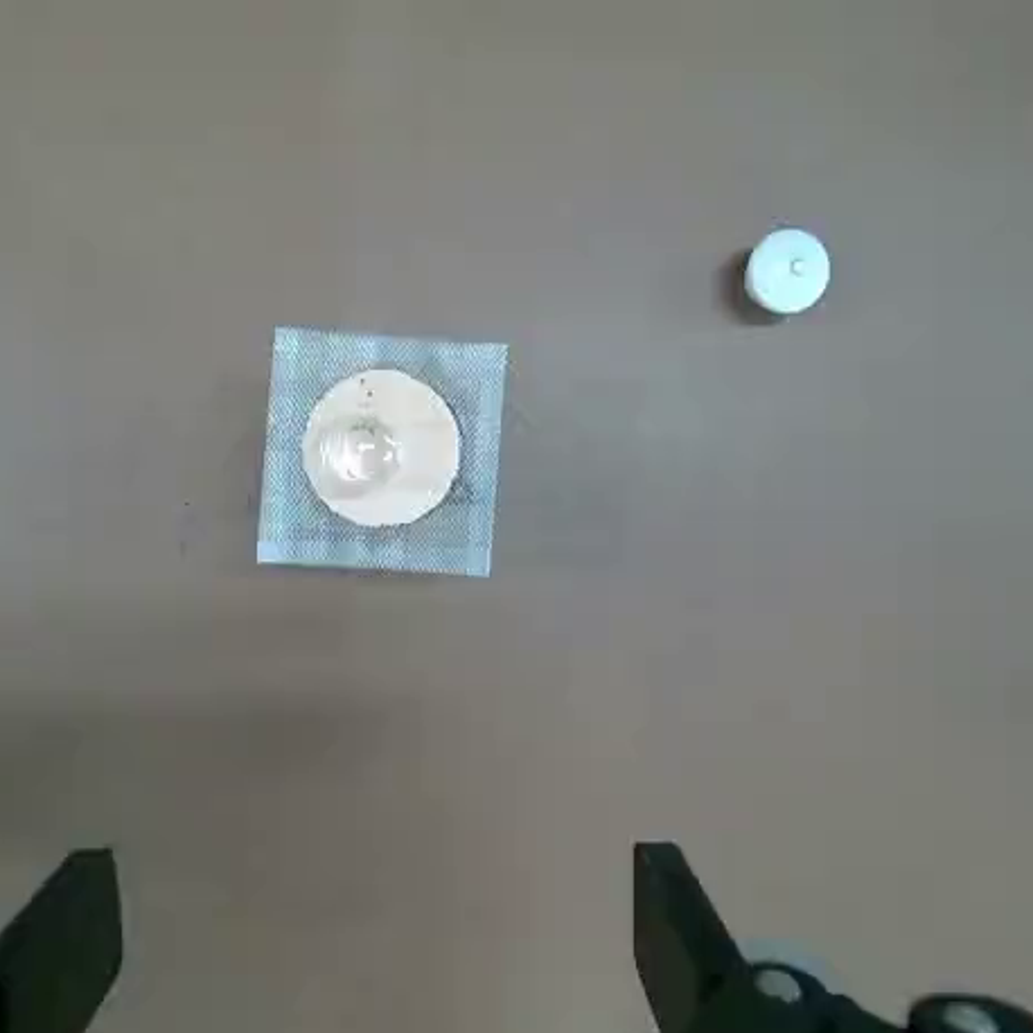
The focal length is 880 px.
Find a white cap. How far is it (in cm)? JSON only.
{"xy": [786, 276], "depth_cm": 54.8}
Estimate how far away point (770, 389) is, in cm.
59.0
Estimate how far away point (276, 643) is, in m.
0.603
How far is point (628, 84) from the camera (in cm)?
57.7
